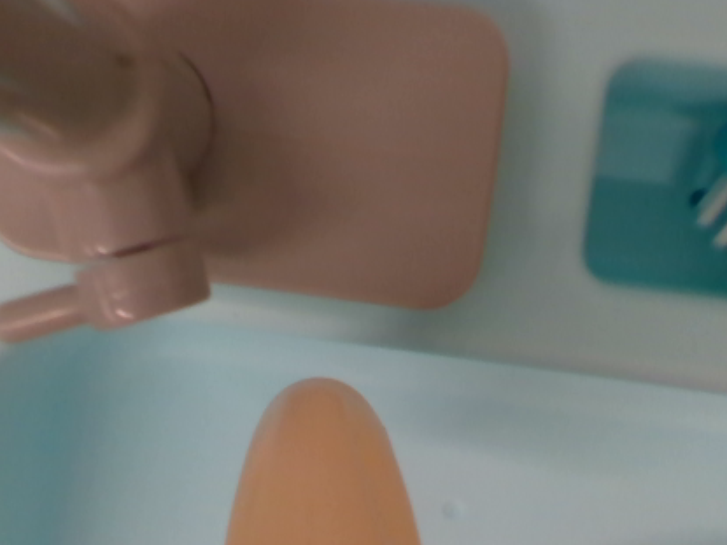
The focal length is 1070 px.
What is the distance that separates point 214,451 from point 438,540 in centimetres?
5.7

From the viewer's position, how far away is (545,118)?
188mm

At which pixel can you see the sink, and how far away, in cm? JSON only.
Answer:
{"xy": [60, 451], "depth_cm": 24.4}

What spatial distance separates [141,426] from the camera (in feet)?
0.831

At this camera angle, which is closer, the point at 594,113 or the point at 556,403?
the point at 594,113

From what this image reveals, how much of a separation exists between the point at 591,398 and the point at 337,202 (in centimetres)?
10.5

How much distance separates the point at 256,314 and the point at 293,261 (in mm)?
16

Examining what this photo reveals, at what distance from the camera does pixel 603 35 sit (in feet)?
0.617

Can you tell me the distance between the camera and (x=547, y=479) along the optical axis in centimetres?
25.4

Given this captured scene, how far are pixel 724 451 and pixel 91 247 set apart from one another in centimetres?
16.9

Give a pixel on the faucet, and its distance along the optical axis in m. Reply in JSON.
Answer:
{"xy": [93, 184], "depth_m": 0.137}

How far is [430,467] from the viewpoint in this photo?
0.254 metres

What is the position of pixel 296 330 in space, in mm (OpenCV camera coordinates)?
(-12, 10, 189)

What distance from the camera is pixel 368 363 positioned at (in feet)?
0.828

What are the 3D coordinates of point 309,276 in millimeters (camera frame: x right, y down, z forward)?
(-9, 1, 176)

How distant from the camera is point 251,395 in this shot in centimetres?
25.3

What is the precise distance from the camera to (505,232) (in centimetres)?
18.8

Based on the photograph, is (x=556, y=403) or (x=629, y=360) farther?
(x=556, y=403)

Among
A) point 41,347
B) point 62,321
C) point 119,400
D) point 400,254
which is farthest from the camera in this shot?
point 119,400
